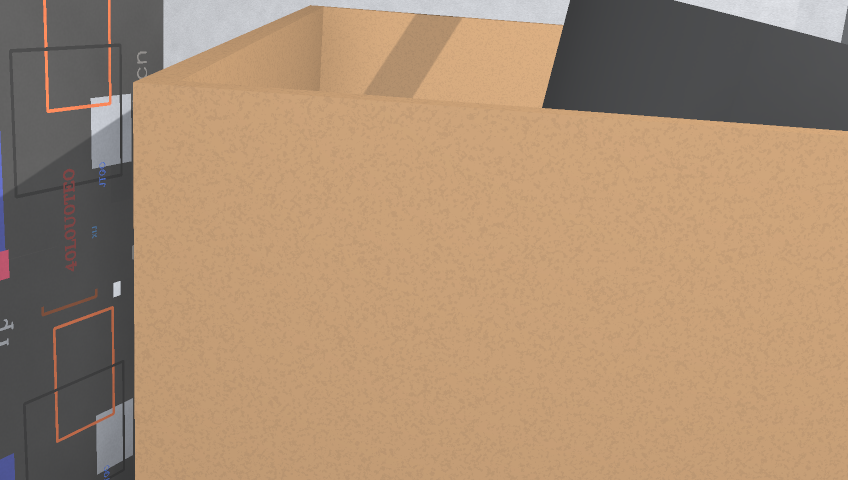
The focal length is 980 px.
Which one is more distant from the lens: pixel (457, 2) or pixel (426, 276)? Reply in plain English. In terms of distance to the camera, between pixel (457, 2) and pixel (426, 276) the larger belongs to pixel (457, 2).
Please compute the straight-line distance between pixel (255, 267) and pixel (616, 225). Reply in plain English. In the real scene, pixel (255, 267) and pixel (616, 225) are separated by 9 cm, point to point.
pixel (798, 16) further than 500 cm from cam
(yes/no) no
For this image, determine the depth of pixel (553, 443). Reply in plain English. Pixel (553, 443) has a depth from the camera of 26 cm.
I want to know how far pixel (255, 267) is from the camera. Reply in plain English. The photo places pixel (255, 267) at a depth of 25 cm.
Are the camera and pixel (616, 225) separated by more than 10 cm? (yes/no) yes
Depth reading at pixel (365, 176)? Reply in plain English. Pixel (365, 176) has a depth from the camera of 24 cm.
